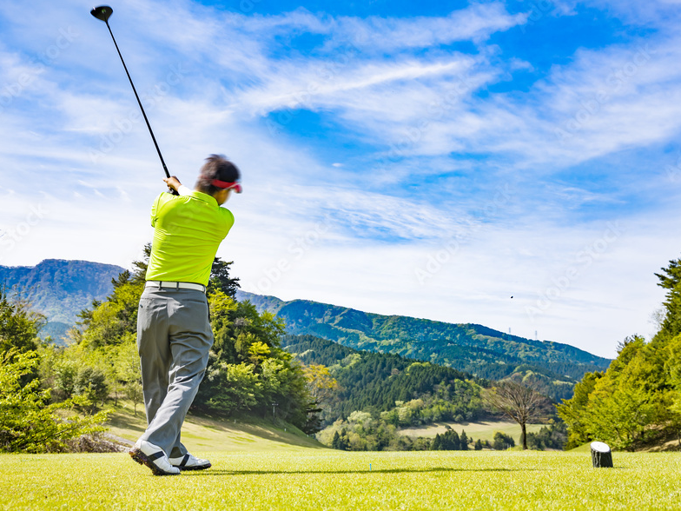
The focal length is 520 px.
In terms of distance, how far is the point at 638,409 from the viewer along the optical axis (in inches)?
1721

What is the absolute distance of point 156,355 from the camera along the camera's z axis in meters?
5.77

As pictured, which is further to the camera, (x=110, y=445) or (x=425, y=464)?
(x=110, y=445)

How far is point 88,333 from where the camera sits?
55755mm

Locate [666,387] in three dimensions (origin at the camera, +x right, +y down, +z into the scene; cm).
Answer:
(3240, 1308, 4967)

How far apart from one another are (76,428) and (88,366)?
2291 centimetres

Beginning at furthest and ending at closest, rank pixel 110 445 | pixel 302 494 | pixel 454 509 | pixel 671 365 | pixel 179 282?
pixel 671 365
pixel 110 445
pixel 179 282
pixel 302 494
pixel 454 509

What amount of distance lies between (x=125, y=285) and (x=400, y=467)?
5679cm

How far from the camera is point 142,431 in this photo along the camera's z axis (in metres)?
34.8

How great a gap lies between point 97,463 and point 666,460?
10487mm

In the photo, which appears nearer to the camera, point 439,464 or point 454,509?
point 454,509

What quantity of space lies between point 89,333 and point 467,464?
5558cm

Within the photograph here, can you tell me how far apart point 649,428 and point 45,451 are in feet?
167

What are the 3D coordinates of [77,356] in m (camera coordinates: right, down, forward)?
(-23.70, 9.17, 47.94)

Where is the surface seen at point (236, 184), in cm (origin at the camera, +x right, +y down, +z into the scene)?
(-122, -83, 618)

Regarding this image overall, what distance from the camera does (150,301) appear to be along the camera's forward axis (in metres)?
5.73

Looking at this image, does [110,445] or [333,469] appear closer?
[333,469]

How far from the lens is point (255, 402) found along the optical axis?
2148 inches

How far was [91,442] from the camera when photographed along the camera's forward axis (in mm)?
19394

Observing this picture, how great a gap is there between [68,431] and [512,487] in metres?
16.9

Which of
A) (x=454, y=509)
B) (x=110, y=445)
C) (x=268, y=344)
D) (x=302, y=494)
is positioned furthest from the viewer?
(x=268, y=344)

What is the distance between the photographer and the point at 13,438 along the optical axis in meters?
15.4

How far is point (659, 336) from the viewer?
58.4 metres
